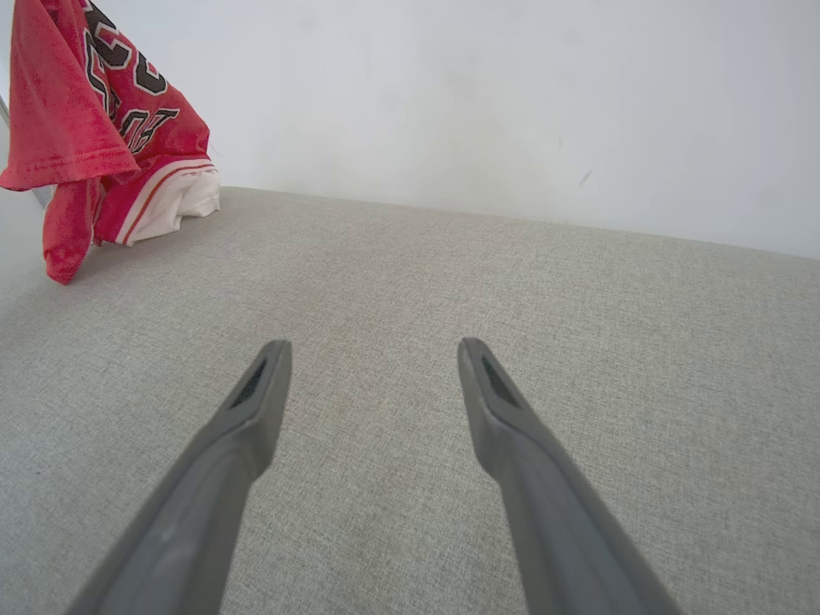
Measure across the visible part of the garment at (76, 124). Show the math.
True span ~ 14.6 cm
Endpoints: (8, 158), (167, 81)
Apparent span = sqrt((167 - 8)**2 + (158 - 81)**2) = 177 px
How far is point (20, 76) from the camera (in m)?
0.287
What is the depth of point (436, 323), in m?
0.265
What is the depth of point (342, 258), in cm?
34.2
